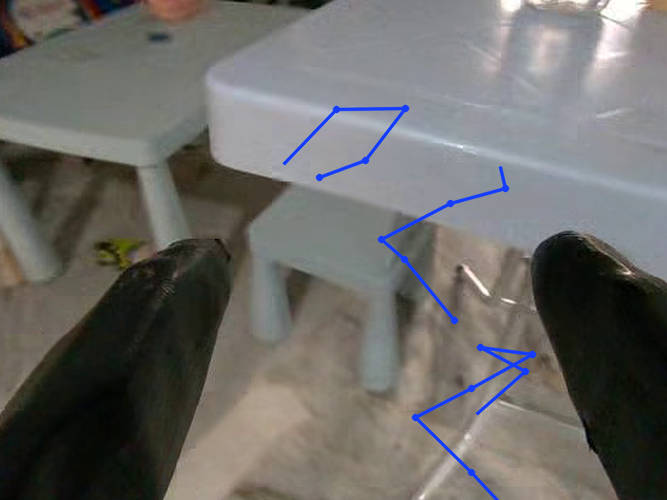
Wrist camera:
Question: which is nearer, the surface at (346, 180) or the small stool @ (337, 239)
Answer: surface at (346, 180)

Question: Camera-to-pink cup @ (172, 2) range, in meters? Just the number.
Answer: 1.115

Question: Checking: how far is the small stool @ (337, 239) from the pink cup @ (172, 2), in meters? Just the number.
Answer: 0.722

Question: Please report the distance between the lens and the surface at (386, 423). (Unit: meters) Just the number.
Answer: 0.900

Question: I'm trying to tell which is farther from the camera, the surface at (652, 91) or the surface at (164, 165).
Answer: surface at (164, 165)

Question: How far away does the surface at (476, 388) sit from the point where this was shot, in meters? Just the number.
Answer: 0.945

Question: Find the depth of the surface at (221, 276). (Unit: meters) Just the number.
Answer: 0.099

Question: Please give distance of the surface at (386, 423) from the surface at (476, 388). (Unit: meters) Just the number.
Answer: 0.194

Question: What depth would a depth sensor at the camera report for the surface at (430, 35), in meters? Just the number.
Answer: 0.279

